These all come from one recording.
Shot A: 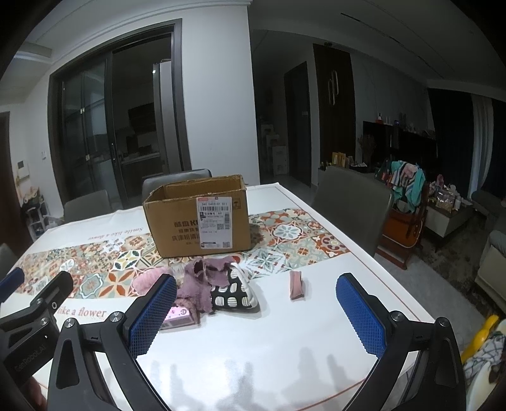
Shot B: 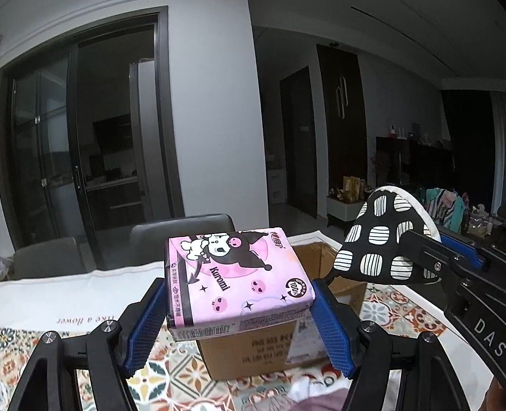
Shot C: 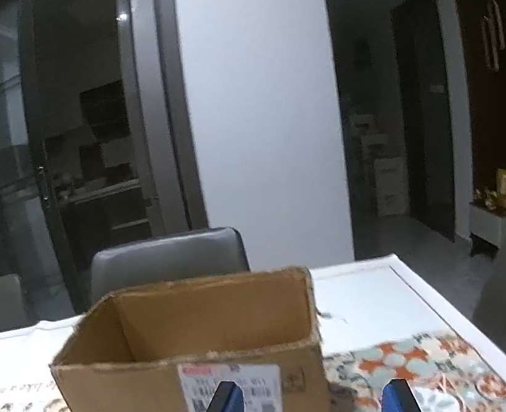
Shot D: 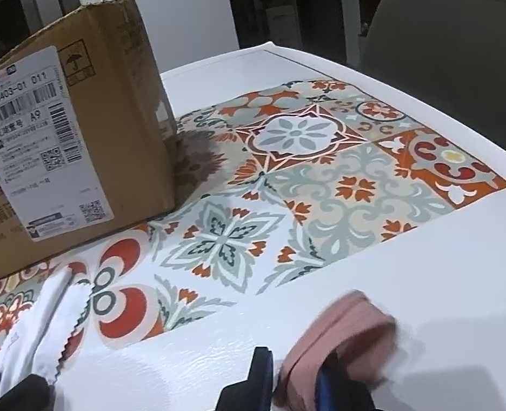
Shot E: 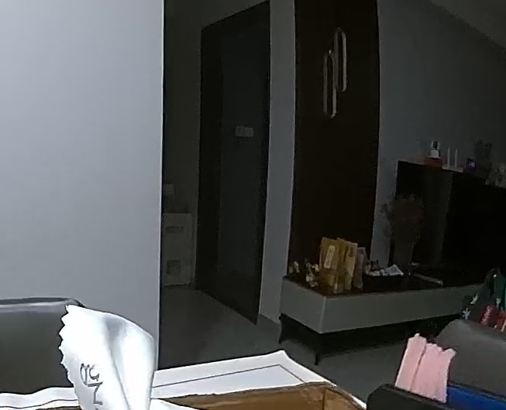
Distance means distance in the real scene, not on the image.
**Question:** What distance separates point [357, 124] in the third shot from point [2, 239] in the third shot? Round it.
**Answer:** 3.27 metres

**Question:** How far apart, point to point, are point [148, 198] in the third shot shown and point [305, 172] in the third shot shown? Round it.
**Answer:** 0.77 metres

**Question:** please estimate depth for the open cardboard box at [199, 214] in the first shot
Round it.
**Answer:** 0.40 metres

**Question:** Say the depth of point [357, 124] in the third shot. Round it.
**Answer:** 3.75 metres

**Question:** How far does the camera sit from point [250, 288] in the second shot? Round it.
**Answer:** 0.10 metres

